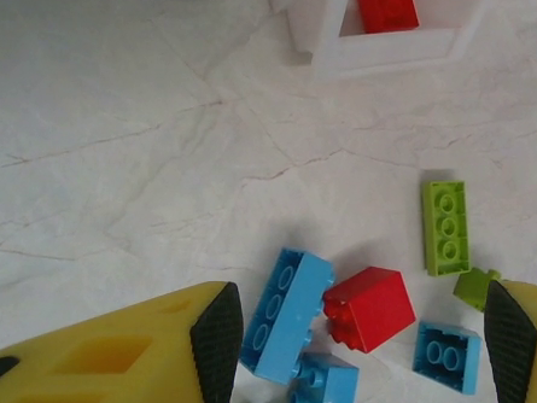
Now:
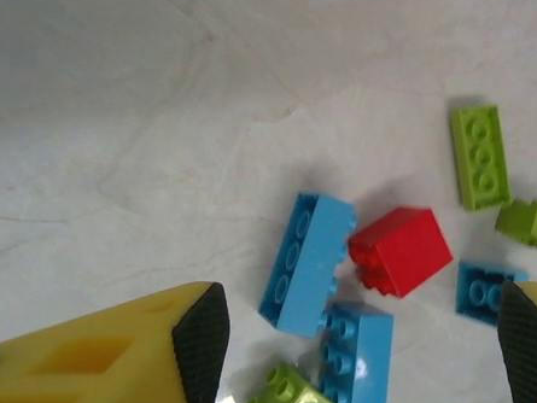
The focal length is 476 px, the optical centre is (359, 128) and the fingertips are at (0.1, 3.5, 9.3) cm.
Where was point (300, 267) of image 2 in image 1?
[281, 317]
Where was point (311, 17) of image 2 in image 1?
[310, 91]
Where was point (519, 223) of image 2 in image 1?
[475, 290]
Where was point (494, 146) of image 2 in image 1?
[458, 218]
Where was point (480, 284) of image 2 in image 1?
[437, 344]
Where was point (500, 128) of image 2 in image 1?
[464, 202]
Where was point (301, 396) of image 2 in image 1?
out of view
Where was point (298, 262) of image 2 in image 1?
[280, 312]
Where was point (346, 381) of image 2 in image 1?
out of view
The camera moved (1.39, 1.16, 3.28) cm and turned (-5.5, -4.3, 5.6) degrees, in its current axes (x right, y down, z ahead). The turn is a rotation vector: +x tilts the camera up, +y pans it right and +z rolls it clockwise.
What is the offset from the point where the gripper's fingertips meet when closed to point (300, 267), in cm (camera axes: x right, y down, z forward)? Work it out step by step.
In image 1: (281, 317)
Lens distortion: small
With the camera's turn undone = (281, 317) rotated by (5.5, 4.3, -5.6) degrees = (335, 269)
Parallax in x = 335 - 300 = 35 px
Pixels from centre = 335 - 359 = -24 px
Depth = (focal length * move right - pixels from centre * move ahead) / parallax = (476 * 1.39 - (-24) * 3.28) / 35 = (661.64 - (-78.72)) / 35 = 740.36 / 35 = 21.2 cm
Right of the camera = (x - centre x) * depth / focal length = (300 - 359) * 21.2 / 476 = -2.6 cm
Down from the camera = (y - centre y) * depth / focal length = (267 - 128) * 21.2 / 476 = 6.2 cm
From the fingertips = (right, down, depth) - fingertips = (-2.6, 6.2, 21.2) - (0.1, 3.5, 9.3) = (-2.7, 2.7, 11.9) cm
Would the fingertips close on that exact spot? no
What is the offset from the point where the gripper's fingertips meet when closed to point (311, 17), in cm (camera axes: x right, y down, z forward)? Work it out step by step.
In image 1: (310, 91)
Lens distortion: small
With the camera's turn undone = (310, 91) rotated by (5.5, 4.3, -5.6) degrees = (340, 48)
Parallax in y = 48 - 17 = 31 px
Pixels from centre = 48 - 128 = -80 px
Depth = (focal length * move down - pixels from centre * move ahead) / parallax = (476 * 1.16 - (-80) * 3.28) / 31 = (552.16 - (-262.4)) / 31 = 814.56 / 31 = 26.3 cm
Right of the camera = (x - centre x) * depth / focal length = (311 - 359) * 26.3 / 476 = -2.7 cm
Down from the camera = (y - centre y) * depth / focal length = (17 - 128) * 26.3 / 476 = -6.1 cm
From the fingertips = (right, down, depth) - fingertips = (-2.7, -6.1, 26.3) - (0.1, 3.5, 9.3) = (-2.8, -9.6, 17.0) cm
Would the fingertips close on that exact spot? no
